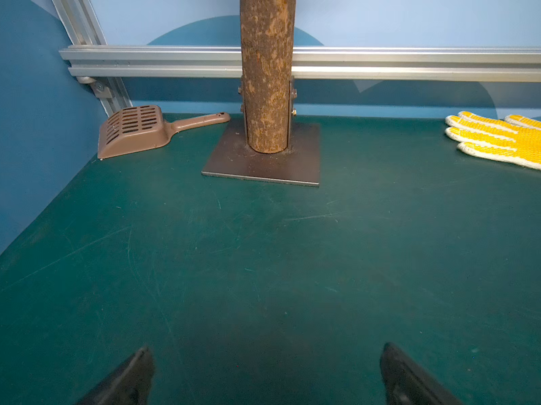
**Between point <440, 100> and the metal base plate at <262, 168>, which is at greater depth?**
Point <440, 100>

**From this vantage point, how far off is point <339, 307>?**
6.5 inches

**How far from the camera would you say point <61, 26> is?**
12.6 inches

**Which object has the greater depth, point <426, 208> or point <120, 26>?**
Point <120, 26>

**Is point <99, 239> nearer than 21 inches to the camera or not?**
Yes

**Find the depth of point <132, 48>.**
12.9 inches

